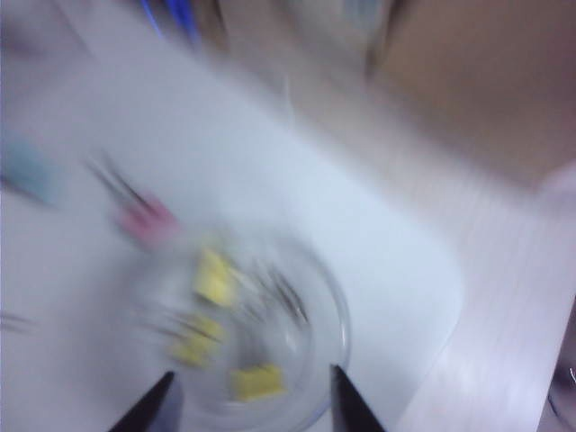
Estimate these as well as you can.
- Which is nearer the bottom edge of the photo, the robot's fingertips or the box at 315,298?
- the robot's fingertips
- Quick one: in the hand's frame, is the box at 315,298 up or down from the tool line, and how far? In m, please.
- 0.095 m down
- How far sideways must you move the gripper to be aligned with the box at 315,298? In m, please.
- 0.021 m to the right
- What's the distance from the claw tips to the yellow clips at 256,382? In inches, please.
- 6.1 in
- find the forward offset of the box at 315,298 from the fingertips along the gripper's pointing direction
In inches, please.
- 5.6 in
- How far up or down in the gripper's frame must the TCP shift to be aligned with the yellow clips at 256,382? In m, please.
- 0.119 m down
